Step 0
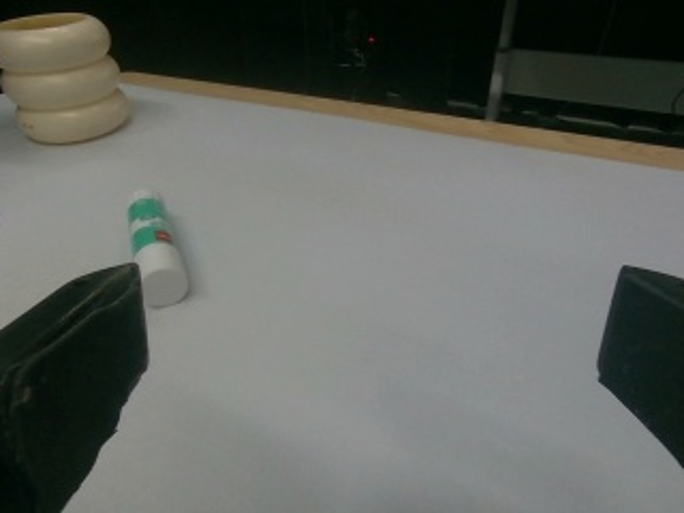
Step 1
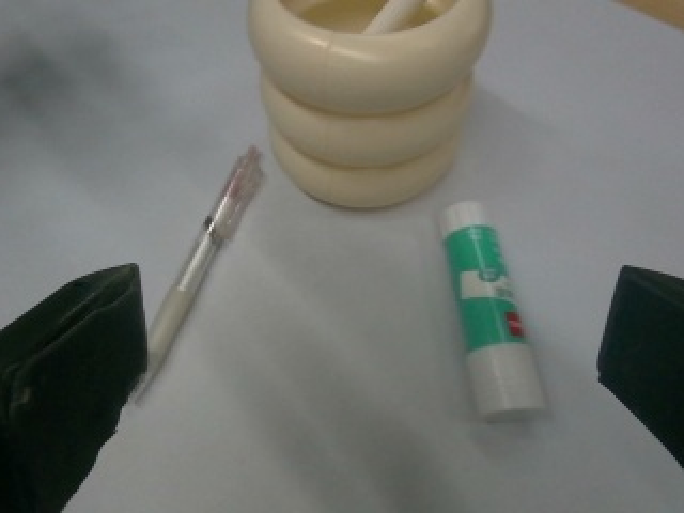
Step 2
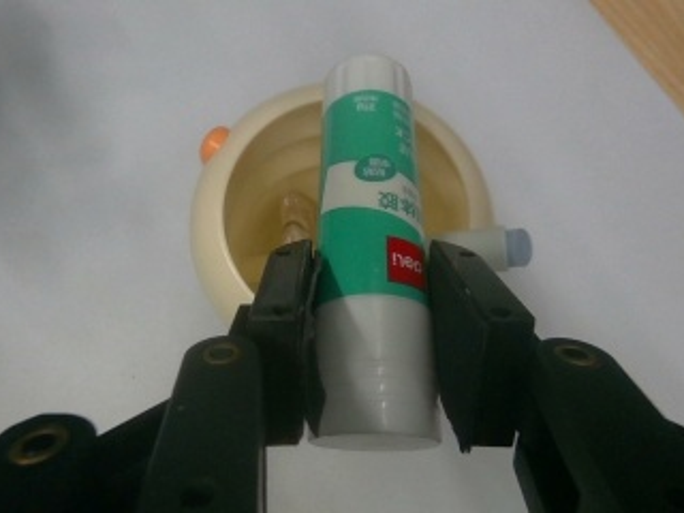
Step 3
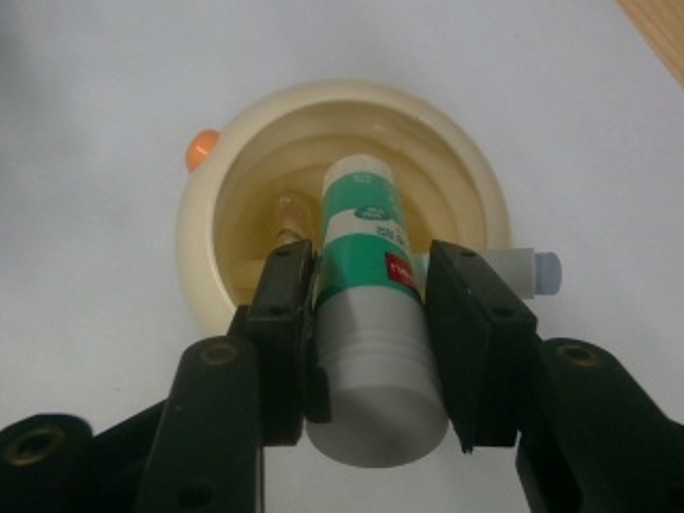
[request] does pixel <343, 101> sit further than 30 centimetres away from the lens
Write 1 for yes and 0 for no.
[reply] 0
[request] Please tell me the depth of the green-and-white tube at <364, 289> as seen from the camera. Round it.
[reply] 9 centimetres
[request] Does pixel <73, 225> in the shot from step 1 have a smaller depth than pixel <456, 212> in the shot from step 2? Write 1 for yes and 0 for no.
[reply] 0
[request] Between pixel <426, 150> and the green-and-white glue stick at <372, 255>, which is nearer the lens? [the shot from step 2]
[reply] the green-and-white glue stick at <372, 255>
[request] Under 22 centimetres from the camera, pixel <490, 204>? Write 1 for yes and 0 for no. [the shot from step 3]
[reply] 1
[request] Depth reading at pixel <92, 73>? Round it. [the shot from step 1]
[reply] 31 centimetres
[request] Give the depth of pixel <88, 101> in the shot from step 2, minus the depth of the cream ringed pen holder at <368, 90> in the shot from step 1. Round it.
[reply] 8 centimetres
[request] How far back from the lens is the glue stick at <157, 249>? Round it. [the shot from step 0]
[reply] 25 centimetres
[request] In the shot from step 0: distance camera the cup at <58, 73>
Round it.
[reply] 39 centimetres
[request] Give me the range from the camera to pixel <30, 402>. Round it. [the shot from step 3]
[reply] 20 centimetres
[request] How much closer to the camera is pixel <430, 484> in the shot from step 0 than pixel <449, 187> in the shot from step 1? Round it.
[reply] 8 centimetres
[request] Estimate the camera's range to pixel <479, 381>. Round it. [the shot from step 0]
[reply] 21 centimetres
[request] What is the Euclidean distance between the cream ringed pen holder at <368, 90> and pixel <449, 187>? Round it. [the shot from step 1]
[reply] 10 centimetres
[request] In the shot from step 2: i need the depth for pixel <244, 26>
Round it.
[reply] 27 centimetres
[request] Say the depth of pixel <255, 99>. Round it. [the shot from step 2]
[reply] 26 centimetres
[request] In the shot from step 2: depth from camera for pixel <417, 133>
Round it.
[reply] 16 centimetres
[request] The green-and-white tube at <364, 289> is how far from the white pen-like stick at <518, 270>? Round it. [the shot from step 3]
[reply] 3 centimetres
